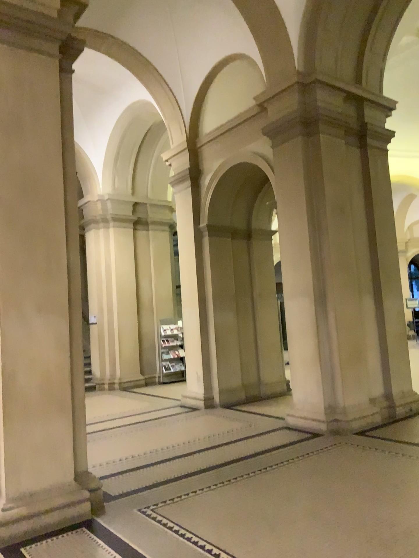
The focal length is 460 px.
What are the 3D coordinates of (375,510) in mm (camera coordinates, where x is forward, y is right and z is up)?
(3490, 1253, -1784)

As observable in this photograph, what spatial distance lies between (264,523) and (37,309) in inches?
93.9

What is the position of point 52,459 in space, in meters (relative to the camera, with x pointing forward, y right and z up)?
(3.73, -1.25, -1.50)

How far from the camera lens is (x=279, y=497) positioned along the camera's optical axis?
3.83m

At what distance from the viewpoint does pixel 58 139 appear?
403 cm

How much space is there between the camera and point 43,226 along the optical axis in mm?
3852

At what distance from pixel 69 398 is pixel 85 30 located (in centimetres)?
338

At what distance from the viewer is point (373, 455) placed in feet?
15.7

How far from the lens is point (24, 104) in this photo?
389 cm

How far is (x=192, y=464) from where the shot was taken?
479cm

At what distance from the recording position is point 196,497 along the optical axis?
394 centimetres

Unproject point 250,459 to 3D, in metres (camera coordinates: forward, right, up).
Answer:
(4.84, 0.44, -1.95)

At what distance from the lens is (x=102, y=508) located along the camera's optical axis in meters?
3.84

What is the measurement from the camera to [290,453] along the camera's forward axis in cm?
496

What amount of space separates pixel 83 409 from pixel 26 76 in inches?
115

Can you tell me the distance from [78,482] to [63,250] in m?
1.93
